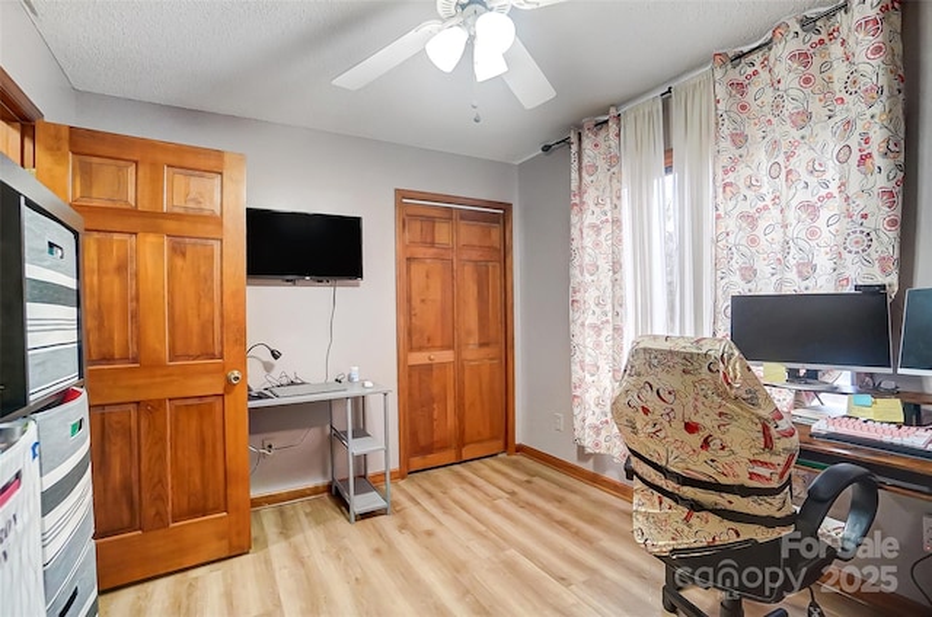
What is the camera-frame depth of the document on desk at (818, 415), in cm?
184.2
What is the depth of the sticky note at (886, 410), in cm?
158.5
